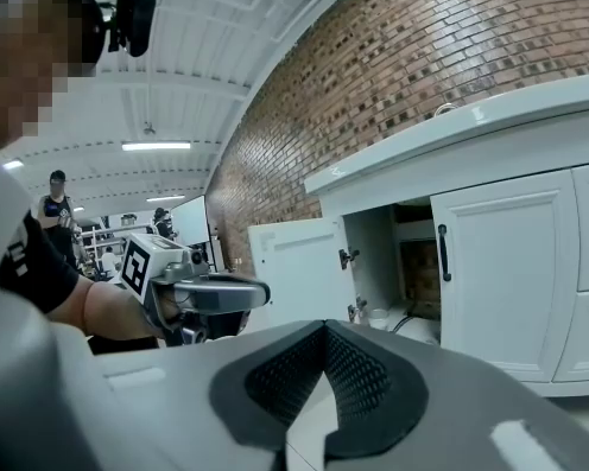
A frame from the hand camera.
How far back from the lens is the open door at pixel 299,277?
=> About 44.0 cm from the camera.
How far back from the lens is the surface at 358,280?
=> About 57.8 cm from the camera.
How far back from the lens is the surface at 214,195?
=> About 409.5 cm from the camera.
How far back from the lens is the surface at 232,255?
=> About 349.3 cm from the camera.
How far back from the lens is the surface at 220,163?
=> About 365.7 cm from the camera.
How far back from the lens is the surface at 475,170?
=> About 22.2 cm from the camera.
